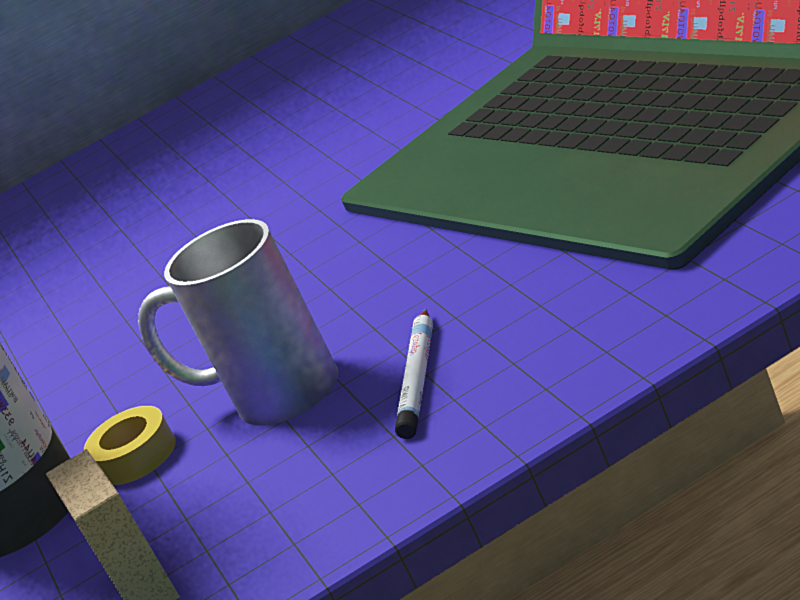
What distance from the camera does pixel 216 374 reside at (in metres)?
1.05

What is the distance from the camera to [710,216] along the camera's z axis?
3.306ft

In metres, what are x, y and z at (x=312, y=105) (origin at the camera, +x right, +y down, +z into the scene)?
(-0.073, -0.162, 1.442)

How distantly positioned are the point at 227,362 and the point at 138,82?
629mm

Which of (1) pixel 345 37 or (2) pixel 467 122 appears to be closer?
(2) pixel 467 122

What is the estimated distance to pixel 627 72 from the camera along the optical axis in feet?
4.00

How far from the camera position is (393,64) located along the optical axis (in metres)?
1.45

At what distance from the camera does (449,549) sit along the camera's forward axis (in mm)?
890

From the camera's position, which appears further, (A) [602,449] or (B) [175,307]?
(B) [175,307]

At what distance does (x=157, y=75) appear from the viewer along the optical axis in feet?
5.19

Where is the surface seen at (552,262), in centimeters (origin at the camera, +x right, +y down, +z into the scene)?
(9.3, -2.3, 106.0)

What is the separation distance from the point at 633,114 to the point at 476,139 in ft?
0.40

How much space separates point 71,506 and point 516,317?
0.29 meters

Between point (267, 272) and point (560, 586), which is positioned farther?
point (560, 586)

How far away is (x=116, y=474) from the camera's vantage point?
1.03 m

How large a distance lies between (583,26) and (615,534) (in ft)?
2.69

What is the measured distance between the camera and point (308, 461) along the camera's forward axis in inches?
38.49

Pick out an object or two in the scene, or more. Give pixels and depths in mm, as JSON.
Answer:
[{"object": "laptop", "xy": [612, 132], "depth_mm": 1148}]
